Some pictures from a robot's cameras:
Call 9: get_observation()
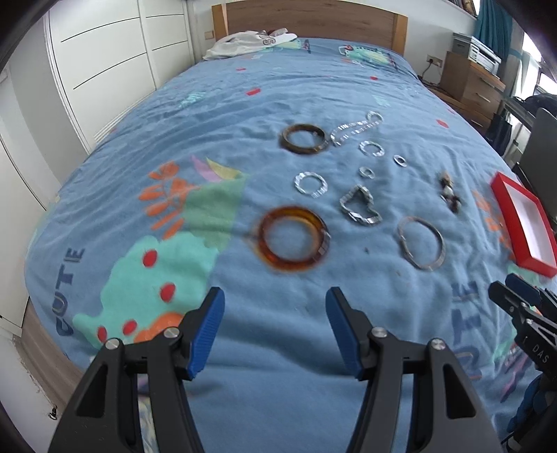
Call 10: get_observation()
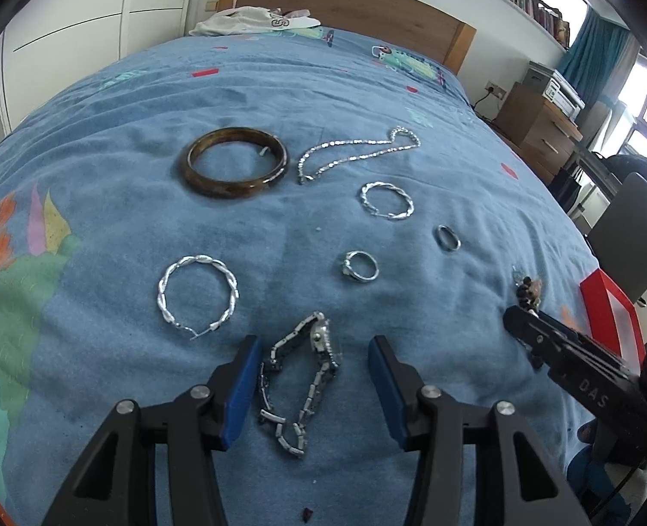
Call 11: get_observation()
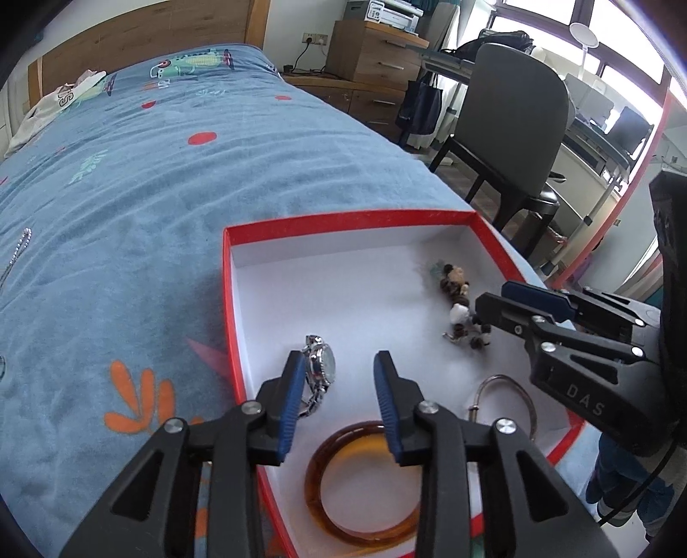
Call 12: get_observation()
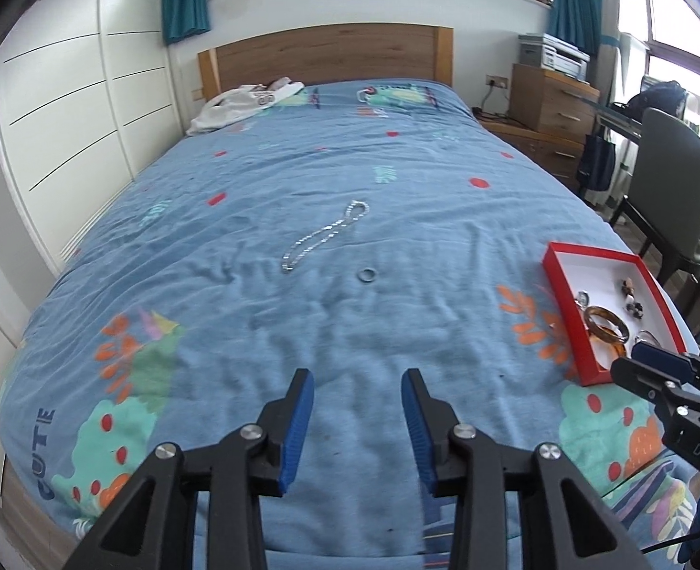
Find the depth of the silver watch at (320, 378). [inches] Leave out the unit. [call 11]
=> 5.2
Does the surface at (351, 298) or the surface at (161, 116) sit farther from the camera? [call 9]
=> surface at (161, 116)
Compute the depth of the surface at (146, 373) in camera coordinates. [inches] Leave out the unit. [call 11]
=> 4.6
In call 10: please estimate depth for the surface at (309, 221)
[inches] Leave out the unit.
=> 5.9
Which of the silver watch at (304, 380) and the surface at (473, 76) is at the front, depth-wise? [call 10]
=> silver watch at (304, 380)
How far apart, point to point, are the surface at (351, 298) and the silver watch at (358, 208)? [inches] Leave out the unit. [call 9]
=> 4.3
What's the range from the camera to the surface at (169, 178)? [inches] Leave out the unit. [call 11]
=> 8.7
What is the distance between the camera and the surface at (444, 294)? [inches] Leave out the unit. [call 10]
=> 5.5
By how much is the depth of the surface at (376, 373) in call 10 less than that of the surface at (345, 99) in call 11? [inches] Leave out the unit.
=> 45.2
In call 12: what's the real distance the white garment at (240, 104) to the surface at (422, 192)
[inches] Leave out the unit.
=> 47.2
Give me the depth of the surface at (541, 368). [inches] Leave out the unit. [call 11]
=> 3.2
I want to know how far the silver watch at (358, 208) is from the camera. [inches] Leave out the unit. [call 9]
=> 9.5
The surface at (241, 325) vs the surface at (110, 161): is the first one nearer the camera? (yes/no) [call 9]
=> Yes.
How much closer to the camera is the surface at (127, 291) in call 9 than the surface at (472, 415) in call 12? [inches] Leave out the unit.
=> 1.3
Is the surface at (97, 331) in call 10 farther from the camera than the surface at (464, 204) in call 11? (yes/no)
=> No.
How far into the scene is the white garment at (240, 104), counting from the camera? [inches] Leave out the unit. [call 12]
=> 46.6
